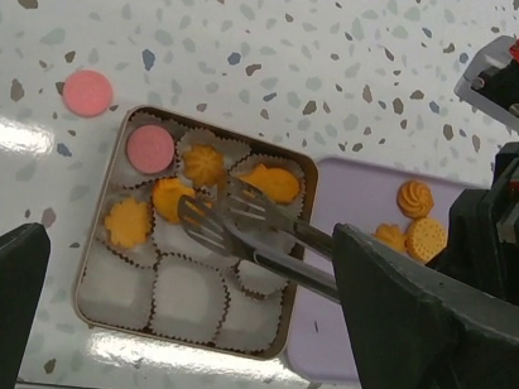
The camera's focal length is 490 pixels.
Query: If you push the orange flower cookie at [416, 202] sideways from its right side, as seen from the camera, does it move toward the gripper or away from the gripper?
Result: toward the gripper
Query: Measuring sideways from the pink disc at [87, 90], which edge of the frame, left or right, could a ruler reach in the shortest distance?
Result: left
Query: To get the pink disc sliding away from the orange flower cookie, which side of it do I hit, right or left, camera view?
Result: right
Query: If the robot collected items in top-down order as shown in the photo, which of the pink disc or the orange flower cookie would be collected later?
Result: the orange flower cookie
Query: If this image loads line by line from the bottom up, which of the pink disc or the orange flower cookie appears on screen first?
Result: the orange flower cookie
